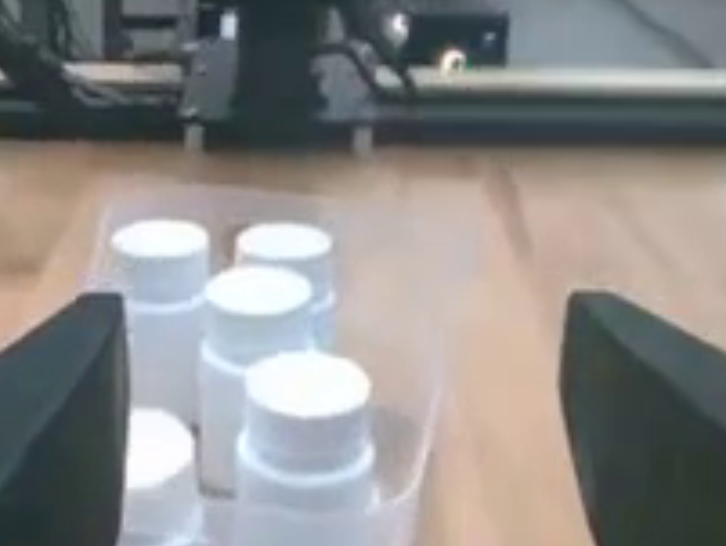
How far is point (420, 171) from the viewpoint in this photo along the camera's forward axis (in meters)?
0.725

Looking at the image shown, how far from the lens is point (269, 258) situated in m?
0.423

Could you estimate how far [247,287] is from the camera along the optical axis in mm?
402

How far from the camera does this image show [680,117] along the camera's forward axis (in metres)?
0.792

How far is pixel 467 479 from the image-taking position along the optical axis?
1.410ft

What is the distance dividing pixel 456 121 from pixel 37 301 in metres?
0.335

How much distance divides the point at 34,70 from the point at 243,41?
14.3cm

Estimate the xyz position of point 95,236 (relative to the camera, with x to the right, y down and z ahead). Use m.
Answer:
(-0.143, -0.020, 0.611)

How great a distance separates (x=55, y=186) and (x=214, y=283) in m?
0.306

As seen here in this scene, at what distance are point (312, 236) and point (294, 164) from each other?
0.297 meters

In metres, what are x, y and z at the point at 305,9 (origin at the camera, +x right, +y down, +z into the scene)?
(-0.037, -0.164, 0.713)

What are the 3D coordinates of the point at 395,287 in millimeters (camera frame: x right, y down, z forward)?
(14, 6, 570)

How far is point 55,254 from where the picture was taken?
0.589m

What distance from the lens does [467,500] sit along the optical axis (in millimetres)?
419

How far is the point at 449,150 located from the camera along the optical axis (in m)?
0.764

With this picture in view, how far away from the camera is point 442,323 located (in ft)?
1.759
